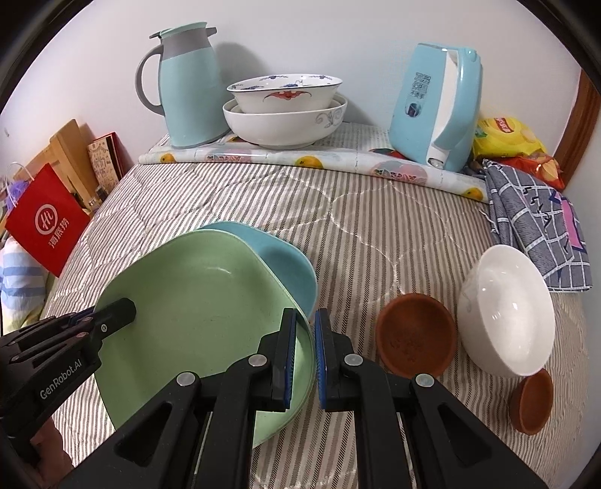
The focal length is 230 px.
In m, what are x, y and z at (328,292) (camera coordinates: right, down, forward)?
(0.021, 0.032, 0.205)

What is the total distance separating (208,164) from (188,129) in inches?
3.76

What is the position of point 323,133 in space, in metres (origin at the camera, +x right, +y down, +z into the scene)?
(0.025, -0.172, 0.292)

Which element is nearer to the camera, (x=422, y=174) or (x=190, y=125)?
(x=422, y=174)

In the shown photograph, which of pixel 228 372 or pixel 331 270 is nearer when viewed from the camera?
pixel 228 372

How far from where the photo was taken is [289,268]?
0.590 feet

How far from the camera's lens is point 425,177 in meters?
0.270

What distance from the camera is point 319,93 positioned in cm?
25.2

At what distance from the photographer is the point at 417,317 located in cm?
17.1

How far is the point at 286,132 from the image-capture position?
0.887 ft

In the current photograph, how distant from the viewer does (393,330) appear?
167mm

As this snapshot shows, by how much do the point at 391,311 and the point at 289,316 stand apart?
0.310 ft

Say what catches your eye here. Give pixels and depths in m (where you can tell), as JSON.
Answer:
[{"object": "blue kettle", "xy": [436, 105], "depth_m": 0.228}, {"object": "small brown dish", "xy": [533, 399]}, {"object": "pale blue thermos jug", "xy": [188, 87], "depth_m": 0.266}, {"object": "checked cloth", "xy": [537, 226]}, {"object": "larger brown dish", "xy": [415, 335], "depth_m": 0.168}, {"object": "blue plate", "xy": [286, 260], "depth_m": 0.182}]

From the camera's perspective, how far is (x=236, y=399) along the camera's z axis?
2.23 inches

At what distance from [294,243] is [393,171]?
0.547 ft

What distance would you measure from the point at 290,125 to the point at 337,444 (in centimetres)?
33.7

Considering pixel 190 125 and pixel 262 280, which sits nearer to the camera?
pixel 262 280

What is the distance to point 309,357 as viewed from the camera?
0.369ft
